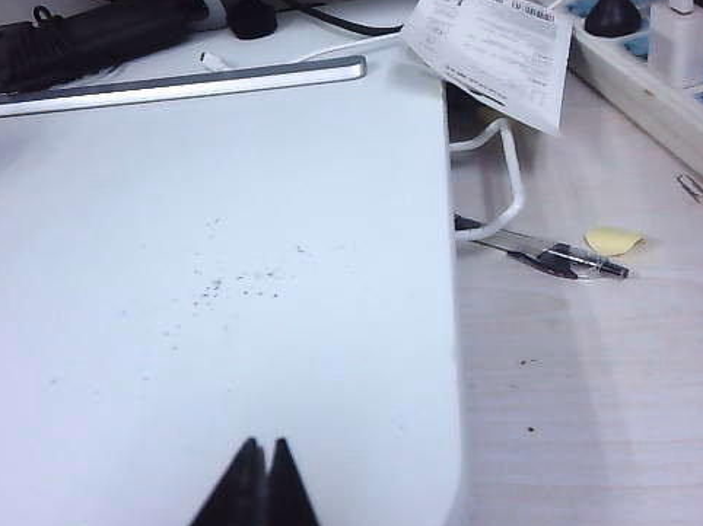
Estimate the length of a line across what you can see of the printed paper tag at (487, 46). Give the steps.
Actual size ≈ 10.3 cm
Opposite edges: (410, 15), (564, 77)
Apparent size = √((564 − 410)² + (77 − 15)²) = 166 px
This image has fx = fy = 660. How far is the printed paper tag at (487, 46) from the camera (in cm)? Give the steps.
Depth = focal length × actual size ÷ apparent size = 660 × 10.3 ÷ 166 = 41.0 cm
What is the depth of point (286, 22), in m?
0.532
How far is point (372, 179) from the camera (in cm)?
31.5
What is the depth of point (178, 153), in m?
0.377
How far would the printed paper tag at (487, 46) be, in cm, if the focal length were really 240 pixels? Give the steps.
Depth = focal length × actual size ÷ apparent size = 240 × 10.3 ÷ 166 = 14.9 cm
